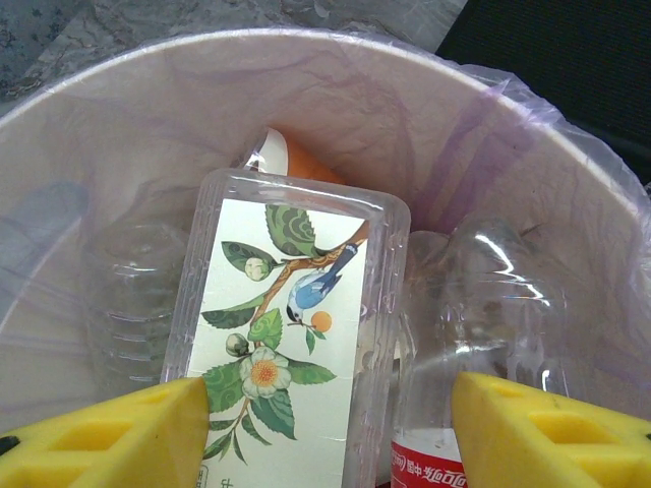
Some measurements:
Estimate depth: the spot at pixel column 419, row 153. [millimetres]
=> 164 mm.
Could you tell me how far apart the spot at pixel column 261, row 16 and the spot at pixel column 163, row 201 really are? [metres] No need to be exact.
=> 0.44 m.
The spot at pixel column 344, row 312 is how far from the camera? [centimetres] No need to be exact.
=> 9 cm.
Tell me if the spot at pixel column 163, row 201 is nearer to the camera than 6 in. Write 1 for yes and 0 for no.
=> 0
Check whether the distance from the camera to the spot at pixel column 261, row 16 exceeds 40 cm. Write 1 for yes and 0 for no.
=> 1
